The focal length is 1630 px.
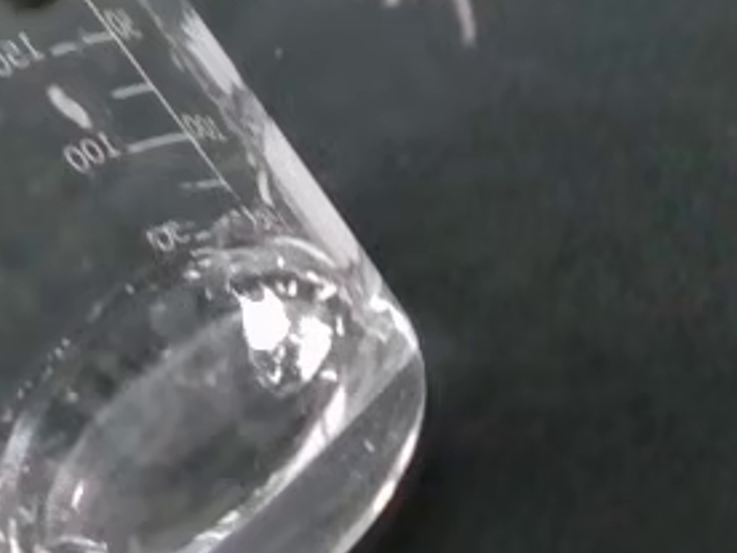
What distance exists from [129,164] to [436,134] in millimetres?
87

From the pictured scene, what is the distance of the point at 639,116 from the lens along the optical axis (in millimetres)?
241

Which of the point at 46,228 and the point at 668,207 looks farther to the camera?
the point at 668,207

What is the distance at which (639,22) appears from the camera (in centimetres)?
26.0

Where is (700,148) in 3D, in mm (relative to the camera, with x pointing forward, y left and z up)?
(228, -47, 18)

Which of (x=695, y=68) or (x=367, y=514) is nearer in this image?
(x=367, y=514)

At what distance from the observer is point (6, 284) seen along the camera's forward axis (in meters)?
0.186

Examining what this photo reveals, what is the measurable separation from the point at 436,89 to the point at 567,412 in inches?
3.54

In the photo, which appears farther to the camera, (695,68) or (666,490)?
(695,68)

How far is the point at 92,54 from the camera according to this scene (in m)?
0.180

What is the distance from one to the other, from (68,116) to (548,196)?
8.2 cm

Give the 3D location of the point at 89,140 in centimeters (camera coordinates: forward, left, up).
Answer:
(18.4, 3.1, 1.5)

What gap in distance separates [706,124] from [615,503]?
0.069 m

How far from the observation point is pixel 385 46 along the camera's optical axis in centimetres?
29.6

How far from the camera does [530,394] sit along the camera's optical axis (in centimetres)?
20.8

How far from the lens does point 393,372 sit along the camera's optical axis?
214 mm

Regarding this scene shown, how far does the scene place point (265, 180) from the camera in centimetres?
20.1

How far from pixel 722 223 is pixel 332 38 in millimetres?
116

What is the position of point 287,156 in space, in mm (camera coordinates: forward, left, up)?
(207, 10, 15)

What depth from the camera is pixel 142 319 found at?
0.643ft

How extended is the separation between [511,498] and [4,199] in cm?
6.9
